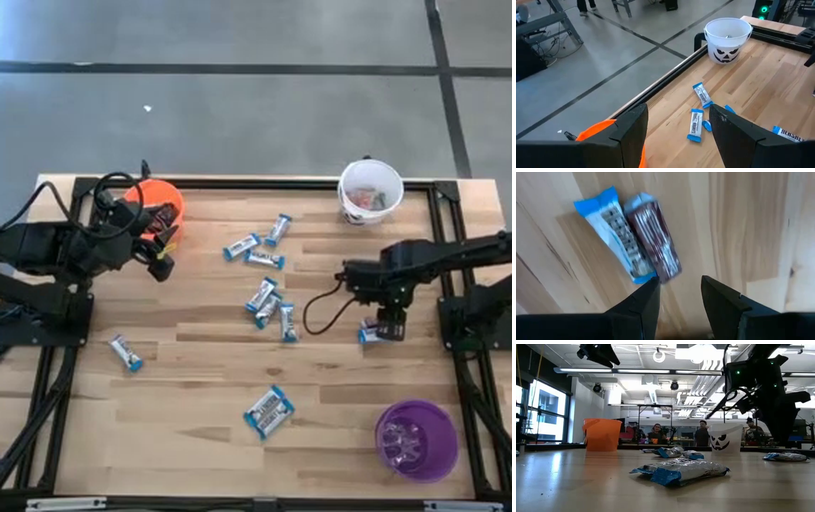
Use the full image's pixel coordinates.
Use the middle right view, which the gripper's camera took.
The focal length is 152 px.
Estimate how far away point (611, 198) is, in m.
0.114
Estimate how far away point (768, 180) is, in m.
0.120
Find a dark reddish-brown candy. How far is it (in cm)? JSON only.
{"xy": [655, 237], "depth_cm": 12.8}
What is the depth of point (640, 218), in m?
0.119
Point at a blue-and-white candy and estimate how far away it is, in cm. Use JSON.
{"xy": [621, 237], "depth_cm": 12.8}
